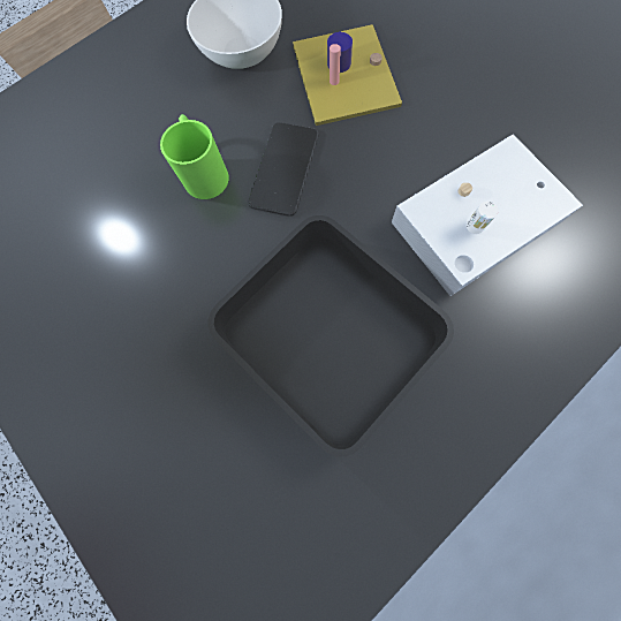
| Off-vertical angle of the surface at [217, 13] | 30° |
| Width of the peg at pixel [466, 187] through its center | 1.7 centimeters |
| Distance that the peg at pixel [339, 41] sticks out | 4.0 centimeters |
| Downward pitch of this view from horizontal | 75° |
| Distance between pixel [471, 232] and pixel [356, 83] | 33.4 centimeters |
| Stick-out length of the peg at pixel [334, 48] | 6.1 centimeters |
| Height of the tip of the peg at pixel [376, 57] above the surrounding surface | 0.7 centimeters |
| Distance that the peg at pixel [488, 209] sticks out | 4.3 centimeters |
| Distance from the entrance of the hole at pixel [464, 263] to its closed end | 0.9 centimeters |
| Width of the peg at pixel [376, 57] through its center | 2.0 centimeters |
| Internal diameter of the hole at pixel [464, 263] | 2.5 centimeters |
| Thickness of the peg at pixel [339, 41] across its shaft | 4.1 centimeters |
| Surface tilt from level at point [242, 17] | 47° |
